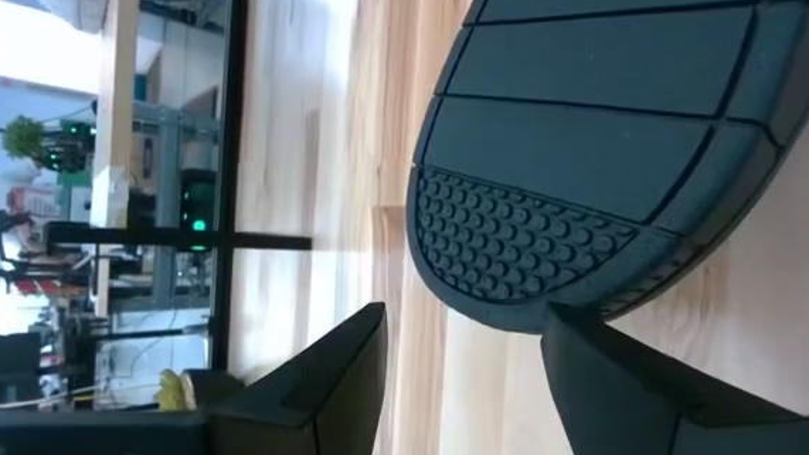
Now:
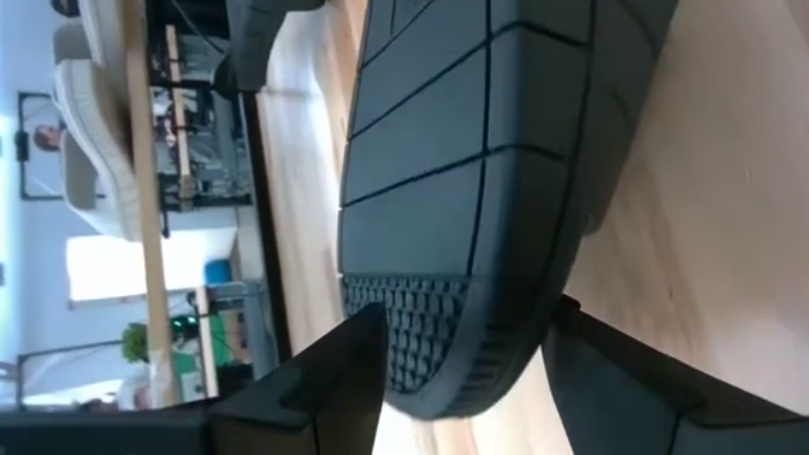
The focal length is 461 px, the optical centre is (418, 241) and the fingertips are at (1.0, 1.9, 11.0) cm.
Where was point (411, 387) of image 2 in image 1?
[501, 298]
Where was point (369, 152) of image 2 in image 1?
[501, 50]
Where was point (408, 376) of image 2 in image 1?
[502, 287]
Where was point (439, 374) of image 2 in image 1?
[553, 296]
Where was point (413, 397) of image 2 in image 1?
[497, 307]
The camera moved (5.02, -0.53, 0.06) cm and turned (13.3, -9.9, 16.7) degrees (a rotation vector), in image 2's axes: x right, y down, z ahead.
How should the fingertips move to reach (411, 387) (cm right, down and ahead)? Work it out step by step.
In image 1: (501, 298)
Lens distortion: small
Corrected for the turn = (501, 298) rotated by (-13.3, 9.9, -16.7) degrees = (624, 374)
Disparity in x = 624 - 411 = 213 px
Pixels from centre = 624 - 418 = 206 px
Depth = (focal length * move right - pixels from centre * move ahead) / disparity = (461 * 5.02 - 206 * 0.06) / 213 = (2314.22 - 12.36) / 213 = 2301.86 / 213 = 10.8 cm
Right of the camera = (x - centre x) * depth / focal length = (411 - 418) * 10.8 / 461 = -0.2 cm
Down from the camera = (y - centre y) * depth / focal length = (387 - 241) * 10.8 / 461 = 3.4 cm
Offset = (right, down, depth) - fingertips = (-0.2, 3.4, 10.8) - (1.0, 1.9, 11.0) = (-1.2, 1.5, -0.2) cm
Between the fingers? maybe
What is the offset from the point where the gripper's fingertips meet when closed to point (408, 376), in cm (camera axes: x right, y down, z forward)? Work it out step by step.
In image 1: (502, 287)
Lens distortion: small
Corrected for the turn = (502, 287) rotated by (-13.3, 9.9, -16.7) degrees = (621, 362)
Disparity in x = 621 - 408 = 213 px
Pixels from centre = 621 - 418 = 203 px
Depth = (focal length * move right - pixels from centre * move ahead) / disparity = (461 * 5.02 - 203 * 0.06) / 213 = (2314.22 - 12.18) / 213 = 2302.04 / 213 = 10.8 cm
Right of the camera = (x - centre x) * depth / focal length = (408 - 418) * 10.8 / 461 = -0.2 cm
Down from the camera = (y - centre y) * depth / focal length = (376 - 241) * 10.8 / 461 = 3.2 cm
Offset = (right, down, depth) - fingertips = (-0.2, 3.2, 10.8) - (1.0, 1.9, 11.0) = (-1.2, 1.3, -0.2) cm
Between the fingers? maybe
